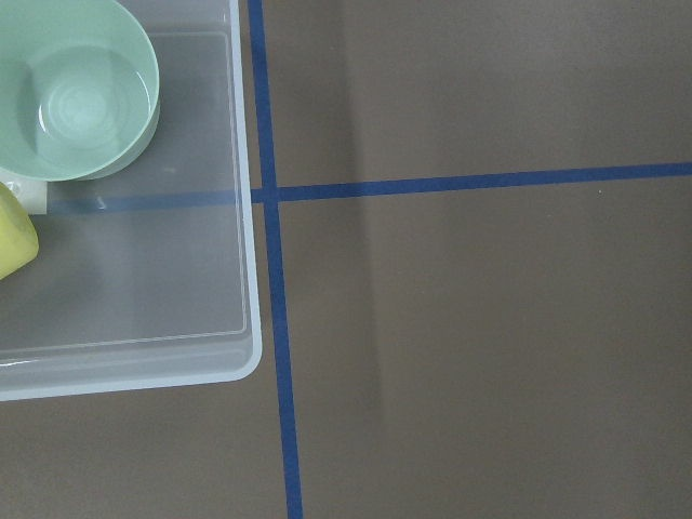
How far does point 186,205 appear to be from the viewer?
0.340m

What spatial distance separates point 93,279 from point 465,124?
0.913 feet

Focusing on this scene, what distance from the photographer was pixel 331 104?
0.356m

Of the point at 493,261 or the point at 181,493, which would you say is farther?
the point at 493,261

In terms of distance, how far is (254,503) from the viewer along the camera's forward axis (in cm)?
33.2

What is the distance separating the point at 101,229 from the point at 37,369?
9.6 centimetres

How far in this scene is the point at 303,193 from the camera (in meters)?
0.350

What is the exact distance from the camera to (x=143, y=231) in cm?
33.6

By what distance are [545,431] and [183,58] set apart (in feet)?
1.192

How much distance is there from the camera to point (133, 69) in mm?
341

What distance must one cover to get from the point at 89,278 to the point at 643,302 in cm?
39.1

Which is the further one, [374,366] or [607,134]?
[607,134]

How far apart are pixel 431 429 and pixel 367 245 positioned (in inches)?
5.31

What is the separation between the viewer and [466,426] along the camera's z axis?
350 mm

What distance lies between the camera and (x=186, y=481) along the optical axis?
32.8 cm

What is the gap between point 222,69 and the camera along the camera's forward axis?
0.349 metres

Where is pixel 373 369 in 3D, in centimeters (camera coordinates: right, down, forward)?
(1.9, 7.3, 34.6)

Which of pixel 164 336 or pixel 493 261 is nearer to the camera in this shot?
pixel 164 336

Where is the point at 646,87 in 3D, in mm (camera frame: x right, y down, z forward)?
(229, -134, 383)

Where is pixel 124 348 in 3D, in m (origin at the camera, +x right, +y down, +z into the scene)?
(-0.145, 0.056, 0.329)
